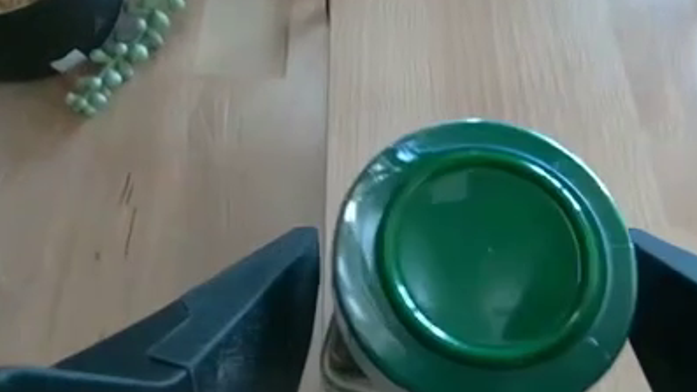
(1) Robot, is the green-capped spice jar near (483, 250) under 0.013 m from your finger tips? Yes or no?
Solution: No
